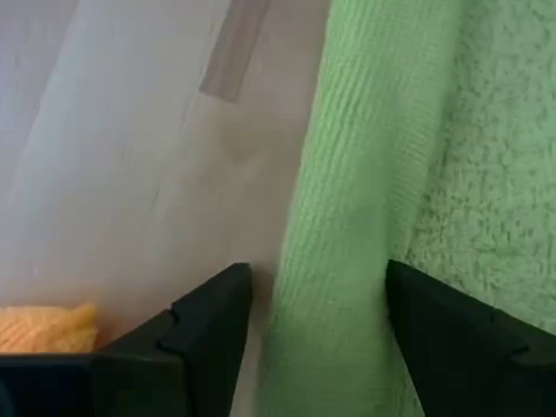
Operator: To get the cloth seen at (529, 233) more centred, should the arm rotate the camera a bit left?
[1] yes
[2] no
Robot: [2] no
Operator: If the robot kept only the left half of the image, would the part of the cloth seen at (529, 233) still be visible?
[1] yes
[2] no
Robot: [2] no
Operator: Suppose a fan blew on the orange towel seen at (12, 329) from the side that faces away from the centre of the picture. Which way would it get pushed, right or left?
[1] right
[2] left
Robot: [1] right
